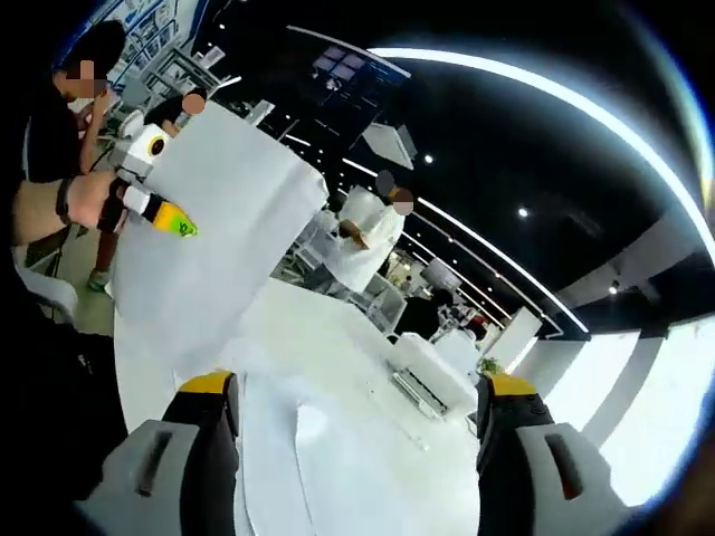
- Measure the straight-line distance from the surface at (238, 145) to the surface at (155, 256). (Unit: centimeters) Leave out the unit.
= 14.9
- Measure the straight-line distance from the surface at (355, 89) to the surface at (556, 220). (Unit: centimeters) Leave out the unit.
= 296.9
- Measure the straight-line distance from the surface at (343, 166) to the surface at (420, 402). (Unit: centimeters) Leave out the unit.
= 563.5
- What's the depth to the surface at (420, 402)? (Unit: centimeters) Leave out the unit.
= 69.5
